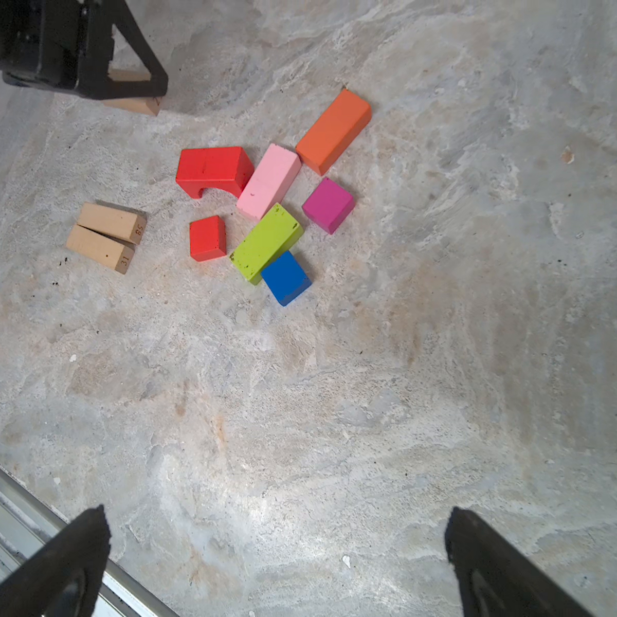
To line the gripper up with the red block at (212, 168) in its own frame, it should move 0.051 meters left and 0.071 meters up.
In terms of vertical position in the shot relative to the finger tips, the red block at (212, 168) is further up.
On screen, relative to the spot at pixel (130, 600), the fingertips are higher.
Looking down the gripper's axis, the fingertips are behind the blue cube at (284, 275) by 0.206 meters.
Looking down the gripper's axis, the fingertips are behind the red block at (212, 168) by 0.269 meters.
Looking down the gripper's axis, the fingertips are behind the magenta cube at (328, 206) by 0.226 meters.
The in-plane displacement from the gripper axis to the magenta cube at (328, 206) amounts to 0.046 meters right and 0.047 meters up.
